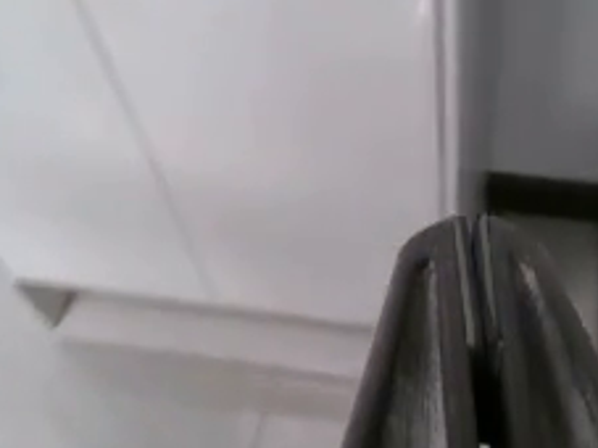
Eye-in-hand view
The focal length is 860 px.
Checking: how far is pixel column 82, row 256 from my camera right now? A rough figure will do. -> 104cm.
What distance is there between pixel column 19, row 285 and pixel column 61, row 183? A rough figure will do. -> 32cm.
How big is the depth gap between pixel column 80, row 425 and pixel column 61, row 183? A rough figure will do. -> 22cm.
Give me the depth of pixel column 9, row 349. A rough figure will do. -> 121cm.
Looking at this photo, what's the depth of pixel column 225, row 278? A rough figure will do. -> 104cm.
Let me know the depth of pixel column 19, row 285. A rough figure will do. -> 119cm.
how far away is pixel column 225, row 278 from pixel column 82, row 256
A rough figure will do. -> 17cm.
If I drew a straight line from pixel column 264, row 336 to pixel column 9, row 349, how long would it be? A rough figure will do. -> 35cm.
